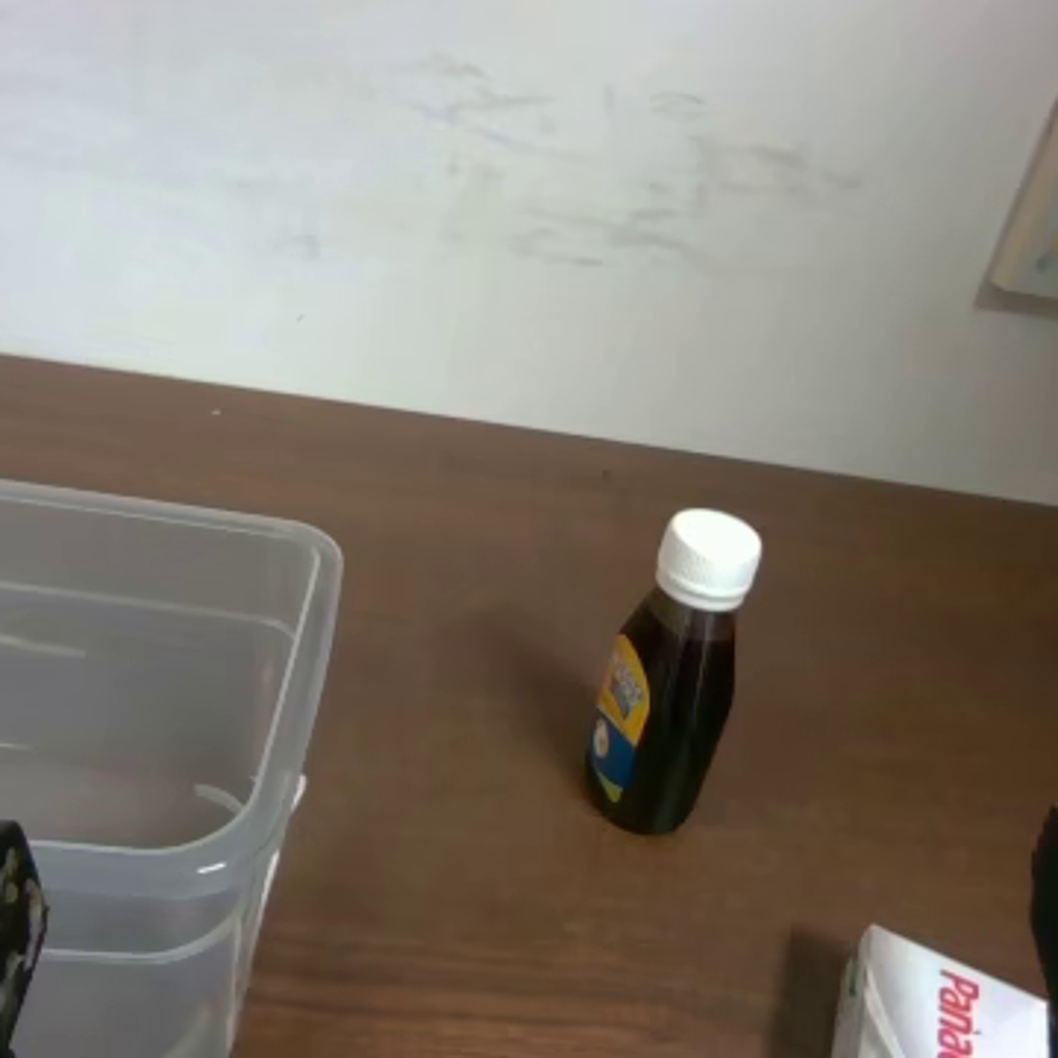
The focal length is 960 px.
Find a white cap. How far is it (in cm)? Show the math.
Location: (715, 545)
Opposite edges: (661, 544), (753, 575)
Apparent span = √((753 − 661)² + (575 − 544)²) = 97 px
Real span ≈ 2.9 cm
Distance = focal length × real span / apparent span = 960 × 2.9 / 97 = 28.7 cm
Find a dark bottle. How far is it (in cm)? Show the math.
Location: (668, 680)
Opposite edges: (615, 652), (733, 689)
Apparent span = √((733 − 615)² + (689 − 652)²) = 124 px
Real span ≈ 4.0 cm
Distance = focal length × real span / apparent span = 960 × 4.0 / 124 = 31.0 cm
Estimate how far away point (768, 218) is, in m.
0.59
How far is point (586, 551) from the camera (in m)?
0.51
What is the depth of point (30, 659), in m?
0.30
